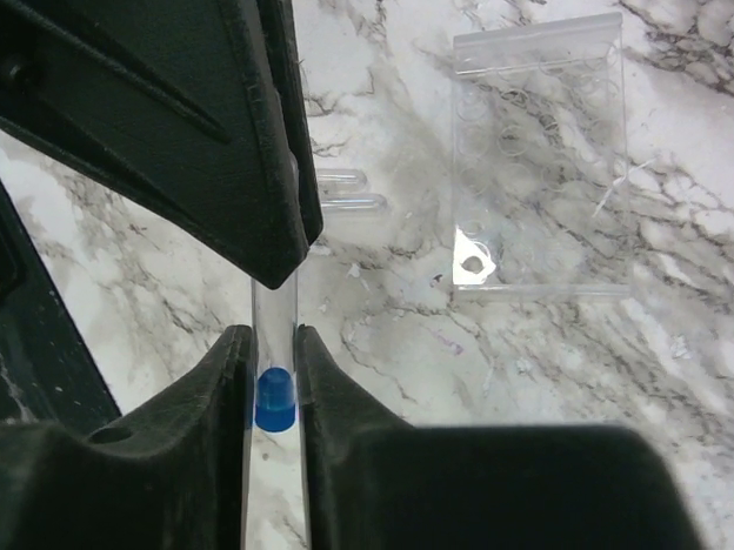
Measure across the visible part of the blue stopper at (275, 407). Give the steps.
Actual size ≈ 1.9 cm
Edge pixels: (275, 367), (275, 431)
Size in pixels = 431 − 367 = 64 px
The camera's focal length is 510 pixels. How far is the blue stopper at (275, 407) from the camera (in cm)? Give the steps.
Distance = focal length × actual size ÷ size in pixels = 510 × 1.9 ÷ 64 = 15.1 cm
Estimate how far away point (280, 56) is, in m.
0.119
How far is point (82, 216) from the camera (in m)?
0.364
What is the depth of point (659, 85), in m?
0.255
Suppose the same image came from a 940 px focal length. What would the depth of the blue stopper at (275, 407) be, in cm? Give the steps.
Distance = focal length × actual size ÷ size in pixels = 940 × 1.9 ÷ 64 = 27.9 cm
